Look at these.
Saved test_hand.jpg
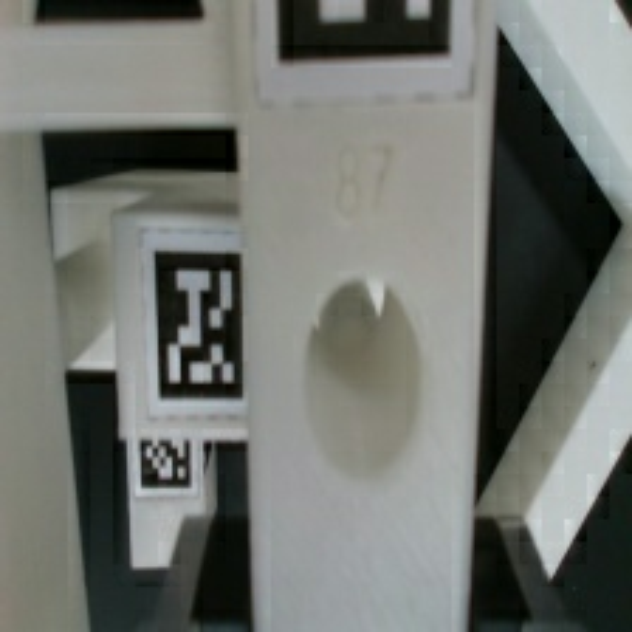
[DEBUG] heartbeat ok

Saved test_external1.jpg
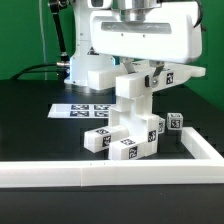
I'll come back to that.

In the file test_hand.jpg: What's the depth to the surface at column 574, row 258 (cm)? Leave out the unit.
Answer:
20.5
